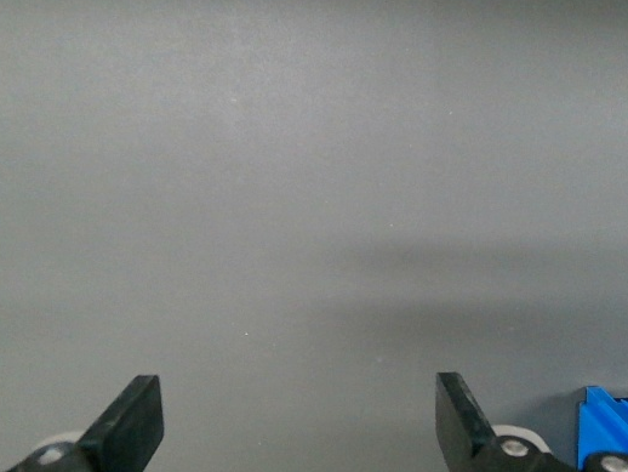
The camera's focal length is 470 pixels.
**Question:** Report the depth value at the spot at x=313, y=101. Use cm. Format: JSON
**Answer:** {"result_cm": 50.0}

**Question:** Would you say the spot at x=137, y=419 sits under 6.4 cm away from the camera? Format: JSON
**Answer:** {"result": false}

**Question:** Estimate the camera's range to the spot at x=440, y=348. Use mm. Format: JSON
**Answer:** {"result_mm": 545}

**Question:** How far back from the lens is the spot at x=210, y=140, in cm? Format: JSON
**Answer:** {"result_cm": 51.4}

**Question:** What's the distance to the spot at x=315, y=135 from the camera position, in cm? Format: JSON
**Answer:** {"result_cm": 50.7}

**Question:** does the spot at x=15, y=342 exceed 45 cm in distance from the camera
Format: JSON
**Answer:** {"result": true}

